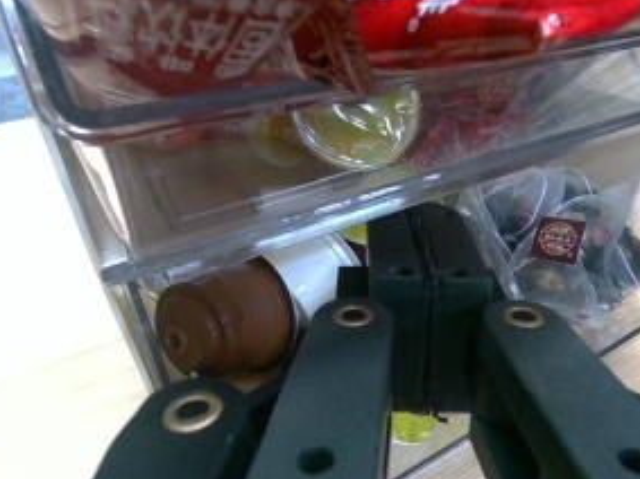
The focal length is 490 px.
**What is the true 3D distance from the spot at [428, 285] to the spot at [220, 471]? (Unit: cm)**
4.7 centimetres

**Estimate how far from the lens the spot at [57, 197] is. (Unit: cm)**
32.4 centimetres

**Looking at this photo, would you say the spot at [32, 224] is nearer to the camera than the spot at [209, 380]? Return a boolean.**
False

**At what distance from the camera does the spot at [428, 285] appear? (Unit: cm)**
8.5 centimetres

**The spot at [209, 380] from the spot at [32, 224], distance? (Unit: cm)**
28.6 centimetres

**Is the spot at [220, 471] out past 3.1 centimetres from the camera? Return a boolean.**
True

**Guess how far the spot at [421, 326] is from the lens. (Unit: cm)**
8.6 centimetres

